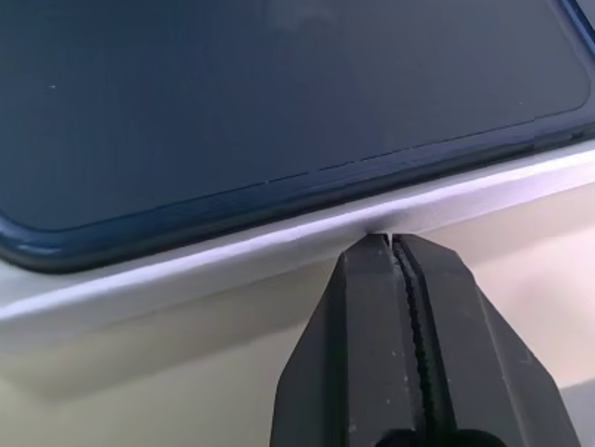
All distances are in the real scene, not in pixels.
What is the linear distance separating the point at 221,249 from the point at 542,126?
2.53 inches

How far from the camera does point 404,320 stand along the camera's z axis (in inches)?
2.76

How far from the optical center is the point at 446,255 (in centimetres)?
7.9

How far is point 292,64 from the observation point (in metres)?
0.10

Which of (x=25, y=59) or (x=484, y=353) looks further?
(x=25, y=59)

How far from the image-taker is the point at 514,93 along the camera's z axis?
4.25 inches

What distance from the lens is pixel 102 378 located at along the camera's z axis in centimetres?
10.4

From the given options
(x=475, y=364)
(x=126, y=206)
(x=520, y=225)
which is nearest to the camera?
(x=475, y=364)

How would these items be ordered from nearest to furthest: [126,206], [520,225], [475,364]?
1. [475,364]
2. [126,206]
3. [520,225]

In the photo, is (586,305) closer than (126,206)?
No

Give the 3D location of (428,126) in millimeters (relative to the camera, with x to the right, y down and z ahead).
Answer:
(23, -17, 100)

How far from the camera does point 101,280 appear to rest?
0.09 metres

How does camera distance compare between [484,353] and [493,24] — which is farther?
[493,24]

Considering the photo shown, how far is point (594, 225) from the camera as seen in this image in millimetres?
135

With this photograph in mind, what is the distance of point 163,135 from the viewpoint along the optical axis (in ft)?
0.30

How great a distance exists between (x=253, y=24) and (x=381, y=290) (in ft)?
0.17

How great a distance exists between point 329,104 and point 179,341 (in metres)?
0.05

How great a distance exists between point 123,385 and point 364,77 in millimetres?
68

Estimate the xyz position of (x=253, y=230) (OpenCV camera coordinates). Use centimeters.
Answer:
(-0.7, 0.1, 9.2)

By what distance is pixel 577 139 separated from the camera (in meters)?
0.11

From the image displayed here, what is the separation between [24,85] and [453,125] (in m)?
0.07

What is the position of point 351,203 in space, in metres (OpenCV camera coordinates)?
(0.009, -0.003, 0.096)
